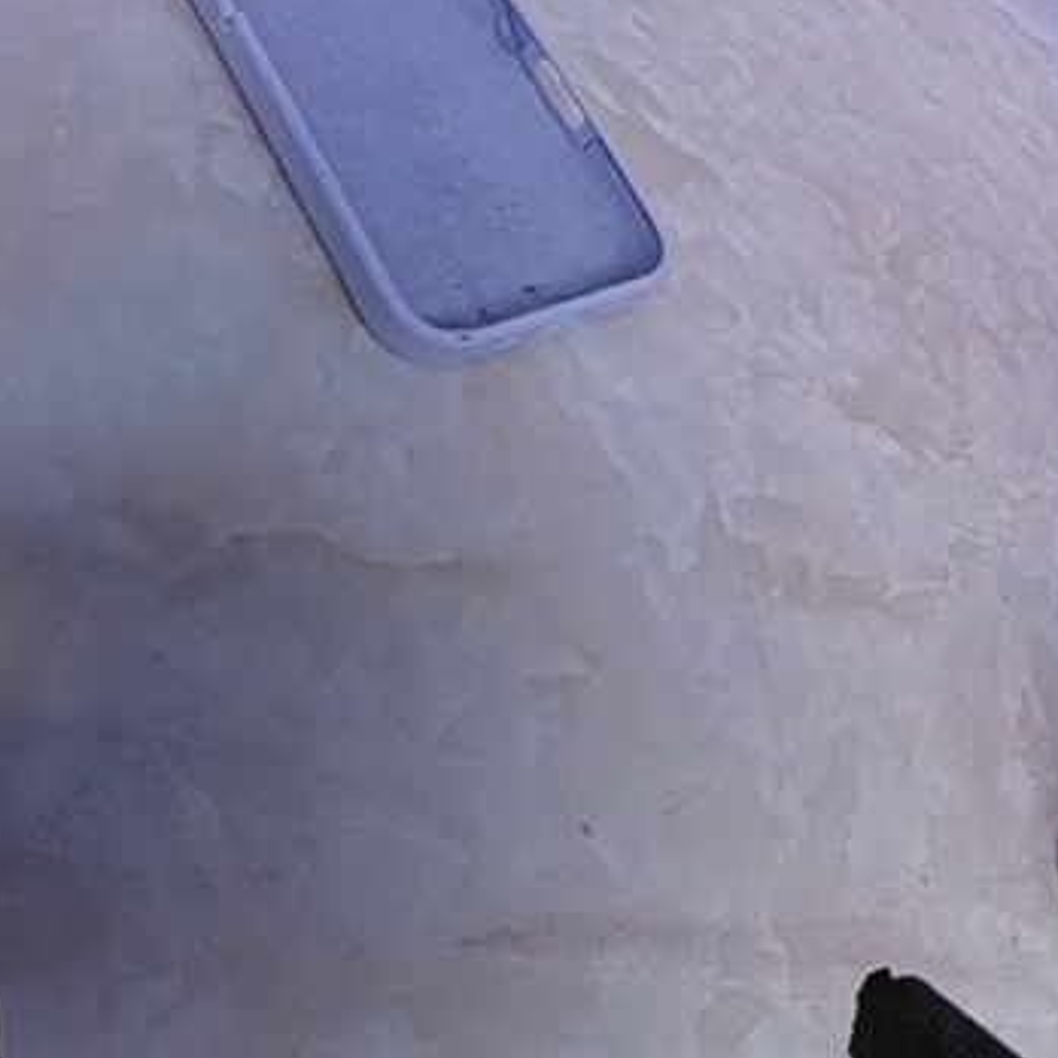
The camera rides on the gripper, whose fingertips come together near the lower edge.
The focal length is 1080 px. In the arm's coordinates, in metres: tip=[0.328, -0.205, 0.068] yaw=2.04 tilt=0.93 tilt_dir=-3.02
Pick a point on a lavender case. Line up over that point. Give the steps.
Lavender case: at (393, 83)
Where the gripper would land: (251, 1019)
Error right in the picture: about 0.021 m
Error up in the picture: about 0.182 m
Picture right, in the arm's axes = (cos(yaw), sin(yaw)) = (cos(2.04), sin(2.04)) = (-0.452, 0.892)
Picture up, in the arm's axes = (-sin(yaw), cos(yaw)) = (-0.892, -0.452)
Move = error right * picture right + error up * picture up = 0.021 * (-0.452, 0.892) + 0.182 * (-0.892, -0.452) = (-0.172, -0.064) m
Target = tip + move = (0.328, -0.205) + (-0.172, -0.064) = (0.156, -0.269) m
Length of the move = sqrt((-0.172)^2 + (-0.064)^2) = 0.184 m
Already lined up (within 0.02 m)? 0.184 >= 0.02, so no
